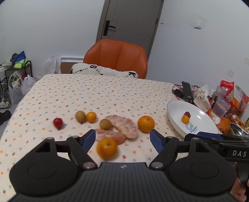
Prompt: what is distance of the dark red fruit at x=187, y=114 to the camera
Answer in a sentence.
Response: Relative to the camera, the dark red fruit at x=187, y=114 sits at a depth of 13.6 inches.

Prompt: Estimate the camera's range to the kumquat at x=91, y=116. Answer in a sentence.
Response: Looking through the camera, the kumquat at x=91, y=116 is about 10.2 inches away.

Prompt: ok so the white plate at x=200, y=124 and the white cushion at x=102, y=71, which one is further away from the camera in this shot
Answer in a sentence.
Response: Between the white plate at x=200, y=124 and the white cushion at x=102, y=71, the object deeper in the scene is the white cushion.

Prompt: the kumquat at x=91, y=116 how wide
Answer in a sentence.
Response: Width-wise, the kumquat at x=91, y=116 comes in at 1.0 inches.

